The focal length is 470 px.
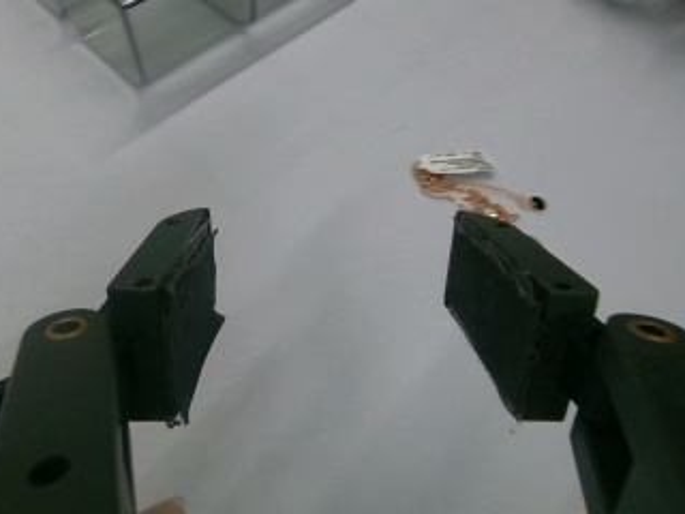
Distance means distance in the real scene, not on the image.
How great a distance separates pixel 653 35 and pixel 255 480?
0.991 ft

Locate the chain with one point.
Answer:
(474, 189)

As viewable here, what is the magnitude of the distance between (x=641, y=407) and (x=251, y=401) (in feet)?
0.365

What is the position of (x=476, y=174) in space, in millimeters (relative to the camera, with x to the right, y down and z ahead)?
(57, -35, 205)

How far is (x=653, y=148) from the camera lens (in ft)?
0.753

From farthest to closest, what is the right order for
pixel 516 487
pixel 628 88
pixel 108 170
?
pixel 628 88
pixel 108 170
pixel 516 487

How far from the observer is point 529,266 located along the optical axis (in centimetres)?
8.6

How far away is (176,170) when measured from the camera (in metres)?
0.183

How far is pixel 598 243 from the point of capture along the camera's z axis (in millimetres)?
198

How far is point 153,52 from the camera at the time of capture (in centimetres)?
21.0

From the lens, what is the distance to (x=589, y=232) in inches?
7.89

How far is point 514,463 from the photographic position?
15.1 centimetres

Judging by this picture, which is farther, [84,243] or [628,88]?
[628,88]

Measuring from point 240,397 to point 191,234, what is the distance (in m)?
0.073

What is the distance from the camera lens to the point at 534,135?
22.2 cm

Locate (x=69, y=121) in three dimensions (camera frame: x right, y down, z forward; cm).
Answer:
(-11.5, -5.8, 18.6)

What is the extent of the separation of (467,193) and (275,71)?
4.13 inches

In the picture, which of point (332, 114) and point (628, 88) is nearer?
point (332, 114)
